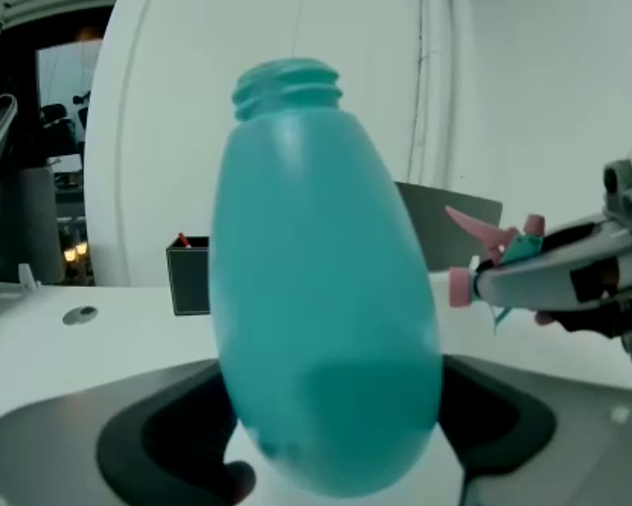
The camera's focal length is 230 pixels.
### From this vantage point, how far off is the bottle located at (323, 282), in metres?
Looks like 0.048 m.

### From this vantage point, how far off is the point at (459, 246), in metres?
Looks like 0.623 m.

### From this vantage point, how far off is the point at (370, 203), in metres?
Looks like 0.052 m.

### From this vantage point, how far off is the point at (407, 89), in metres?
Looks like 0.704 m.

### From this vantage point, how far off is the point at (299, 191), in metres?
Looks like 0.048 m.

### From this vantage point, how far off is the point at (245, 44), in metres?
Looks like 0.495 m.

